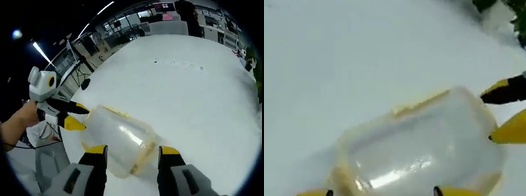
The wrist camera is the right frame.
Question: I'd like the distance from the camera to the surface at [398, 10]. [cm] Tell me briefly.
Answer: In this image, the depth of the surface at [398, 10] is roughly 39.6 centimetres.

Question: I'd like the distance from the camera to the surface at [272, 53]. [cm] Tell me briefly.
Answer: In this image, the depth of the surface at [272, 53] is roughly 22.3 centimetres.

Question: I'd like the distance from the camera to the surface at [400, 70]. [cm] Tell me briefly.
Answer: In this image, the depth of the surface at [400, 70] is roughly 29.8 centimetres.

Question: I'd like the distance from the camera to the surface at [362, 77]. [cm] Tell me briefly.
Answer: In this image, the depth of the surface at [362, 77] is roughly 26.1 centimetres.

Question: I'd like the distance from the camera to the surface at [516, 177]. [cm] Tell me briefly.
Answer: In this image, the depth of the surface at [516, 177] is roughly 28.5 centimetres.

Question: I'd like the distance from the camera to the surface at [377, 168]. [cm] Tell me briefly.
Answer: In this image, the depth of the surface at [377, 168] is roughly 20.4 centimetres.

